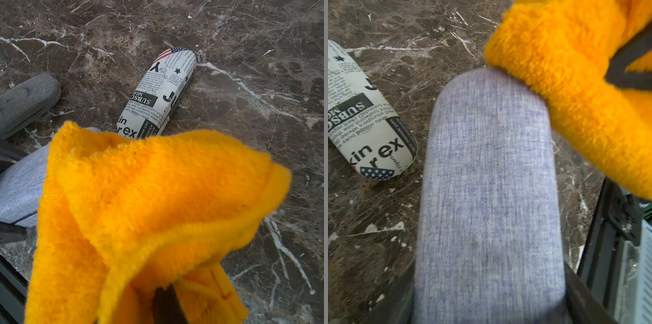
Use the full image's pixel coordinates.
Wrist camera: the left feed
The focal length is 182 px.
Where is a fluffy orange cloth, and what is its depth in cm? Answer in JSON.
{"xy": [149, 210], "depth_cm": 6.6}
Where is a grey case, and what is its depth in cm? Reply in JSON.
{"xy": [19, 103], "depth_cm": 29.8}
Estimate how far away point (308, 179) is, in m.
0.22
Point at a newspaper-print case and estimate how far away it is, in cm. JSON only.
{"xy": [160, 95], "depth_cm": 24.1}
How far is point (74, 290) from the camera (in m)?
0.08
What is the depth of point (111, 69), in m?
0.32
